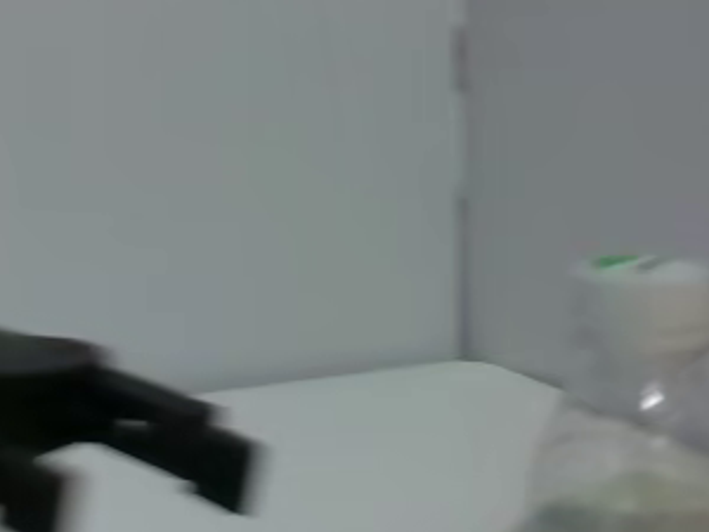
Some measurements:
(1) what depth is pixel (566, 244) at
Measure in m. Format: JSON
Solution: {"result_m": 0.893}
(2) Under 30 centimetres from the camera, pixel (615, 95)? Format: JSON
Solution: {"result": false}
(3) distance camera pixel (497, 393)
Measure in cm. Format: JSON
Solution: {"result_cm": 90.7}
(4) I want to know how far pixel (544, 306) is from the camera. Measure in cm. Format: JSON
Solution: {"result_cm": 91.9}
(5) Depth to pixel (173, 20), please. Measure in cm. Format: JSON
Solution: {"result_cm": 85.8}
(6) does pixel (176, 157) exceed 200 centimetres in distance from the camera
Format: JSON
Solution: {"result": false}
